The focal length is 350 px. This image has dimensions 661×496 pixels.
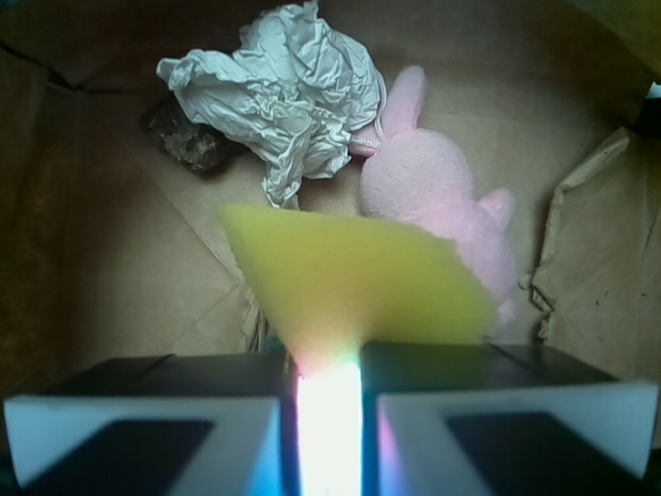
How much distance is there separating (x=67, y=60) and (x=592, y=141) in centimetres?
20.6

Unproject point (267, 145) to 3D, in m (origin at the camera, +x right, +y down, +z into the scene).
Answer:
(-0.017, -0.028, 0.096)

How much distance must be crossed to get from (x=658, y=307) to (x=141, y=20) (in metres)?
0.227

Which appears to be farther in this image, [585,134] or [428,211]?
[585,134]

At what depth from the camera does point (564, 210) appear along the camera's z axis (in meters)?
0.137

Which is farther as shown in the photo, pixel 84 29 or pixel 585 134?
pixel 585 134

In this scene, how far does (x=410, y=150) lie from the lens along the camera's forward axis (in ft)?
0.358

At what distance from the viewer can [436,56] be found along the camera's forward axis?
0.448 ft

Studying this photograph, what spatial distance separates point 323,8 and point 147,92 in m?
0.078

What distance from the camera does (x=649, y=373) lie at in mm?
139

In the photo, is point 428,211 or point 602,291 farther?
point 602,291

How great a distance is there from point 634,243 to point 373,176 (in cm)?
11.8

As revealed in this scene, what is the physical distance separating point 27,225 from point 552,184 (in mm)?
210

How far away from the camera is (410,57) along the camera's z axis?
137 mm

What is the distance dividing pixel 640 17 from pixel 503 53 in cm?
5.2

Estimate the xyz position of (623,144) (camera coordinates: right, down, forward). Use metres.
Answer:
(0.101, -0.036, 0.116)

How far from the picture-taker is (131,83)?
13.6 centimetres

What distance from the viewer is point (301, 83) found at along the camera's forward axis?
9.2 centimetres

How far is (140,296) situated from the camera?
0.137 m

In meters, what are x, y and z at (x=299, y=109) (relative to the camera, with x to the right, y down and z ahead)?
(-0.008, -0.037, 0.092)

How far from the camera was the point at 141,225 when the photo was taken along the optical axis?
137 millimetres
